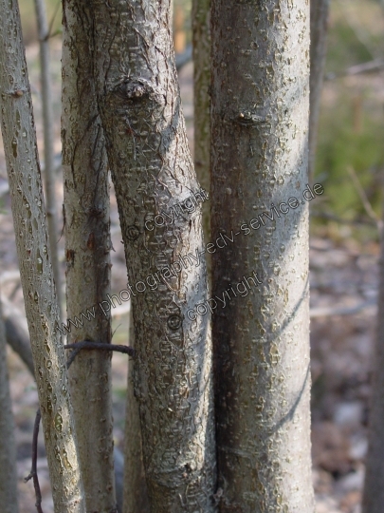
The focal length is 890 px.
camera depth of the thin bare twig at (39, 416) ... 81.8 centimetres
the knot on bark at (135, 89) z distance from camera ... 73.2 centimetres
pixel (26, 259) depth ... 73.0 centimetres
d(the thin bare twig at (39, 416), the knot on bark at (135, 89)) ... 31.0 centimetres
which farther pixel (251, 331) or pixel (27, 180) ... Pixel (251, 331)
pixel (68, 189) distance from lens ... 82.9 centimetres
